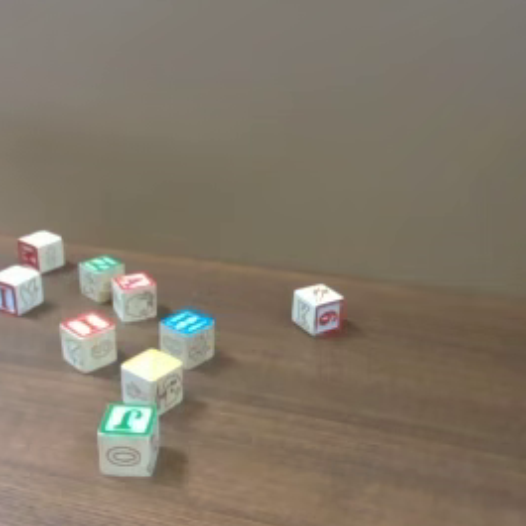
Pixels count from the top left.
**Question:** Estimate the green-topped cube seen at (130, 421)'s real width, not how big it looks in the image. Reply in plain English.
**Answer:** For the green-topped cube seen at (130, 421), the width is 3.4 cm.

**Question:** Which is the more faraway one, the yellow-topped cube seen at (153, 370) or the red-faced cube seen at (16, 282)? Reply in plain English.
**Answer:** Of the two, the yellow-topped cube seen at (153, 370) and the red-faced cube seen at (16, 282), the farther is the red-faced cube.

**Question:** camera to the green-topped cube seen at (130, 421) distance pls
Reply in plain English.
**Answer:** In camera coordinates, the green-topped cube seen at (130, 421) has a depth of 36.4 cm.

